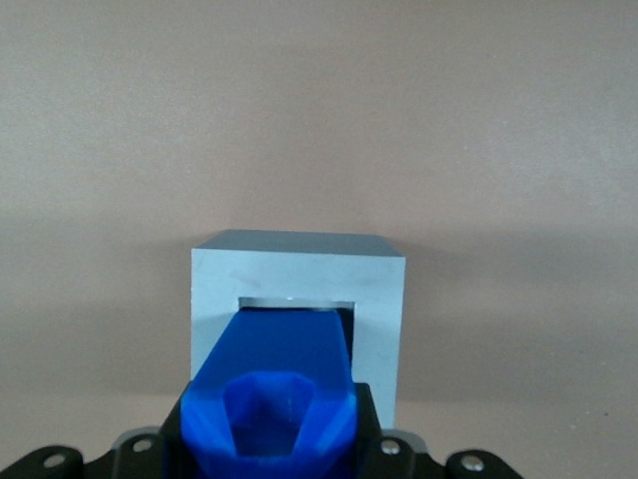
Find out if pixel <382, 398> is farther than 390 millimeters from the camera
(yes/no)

No

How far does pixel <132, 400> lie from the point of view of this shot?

Approximately 278 millimeters

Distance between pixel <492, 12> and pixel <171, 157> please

Approximately 198 millimeters

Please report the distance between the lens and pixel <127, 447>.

Approximately 105 millimeters

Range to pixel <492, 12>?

Approximately 255 millimeters

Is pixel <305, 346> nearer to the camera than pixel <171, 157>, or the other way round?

Pixel <305, 346>

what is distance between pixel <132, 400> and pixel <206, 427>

Approximately 196 millimeters

